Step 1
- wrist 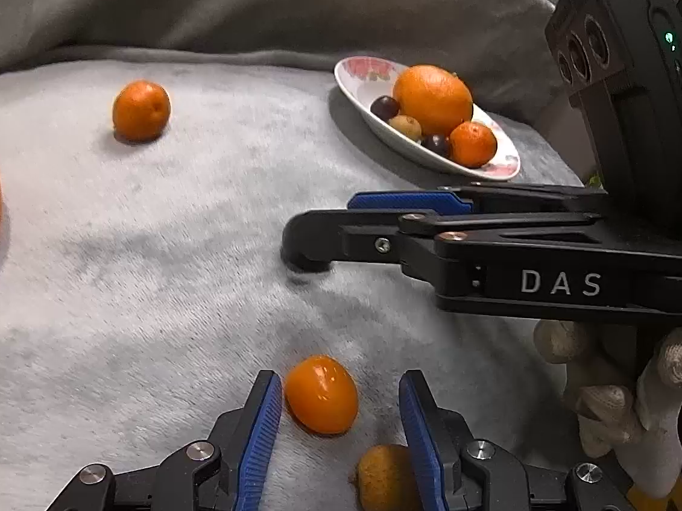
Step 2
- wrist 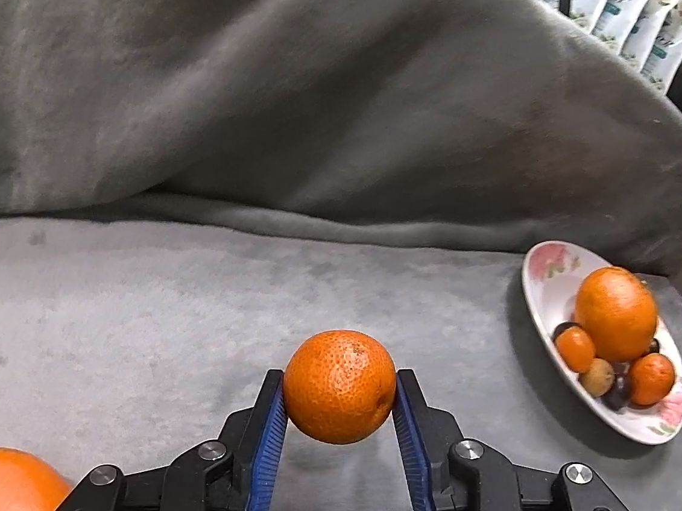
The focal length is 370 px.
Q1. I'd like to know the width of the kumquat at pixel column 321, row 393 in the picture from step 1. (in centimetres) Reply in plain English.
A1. 3 centimetres

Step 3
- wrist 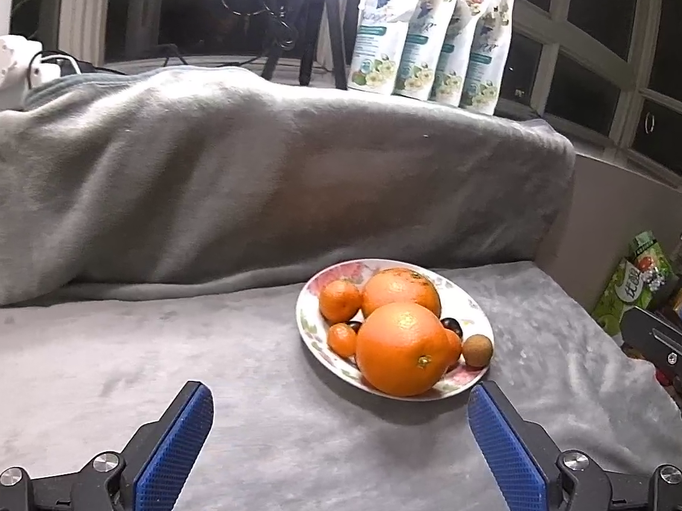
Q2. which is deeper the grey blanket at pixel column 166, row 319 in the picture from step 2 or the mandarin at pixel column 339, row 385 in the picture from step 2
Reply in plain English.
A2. The grey blanket lies farther out.

